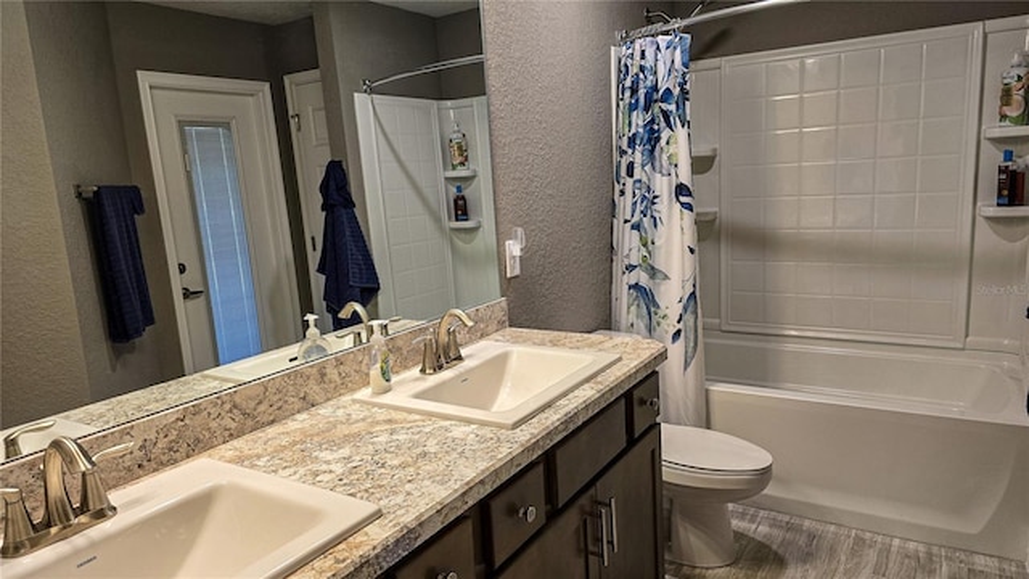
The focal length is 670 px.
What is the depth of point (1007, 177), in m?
2.756
